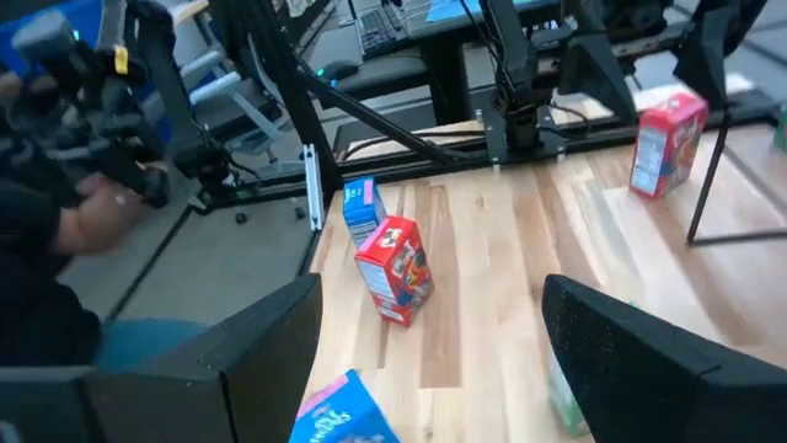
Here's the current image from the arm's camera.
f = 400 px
<question>Getting the blue box at x=340, y=416 to the red box at x=673, y=121 means moving it which way on screen, right or left?</question>
<answer>Right</answer>
<question>To reach the red box at x=673, y=121, which is stationary, would the blue box at x=340, y=416 move closer to the camera or farther from the camera?</question>
<answer>Farther</answer>
<question>Starting at the red box at x=673, y=121 in the picture, would you move down or up to reach the blue box at x=340, y=416?</question>
<answer>Down</answer>
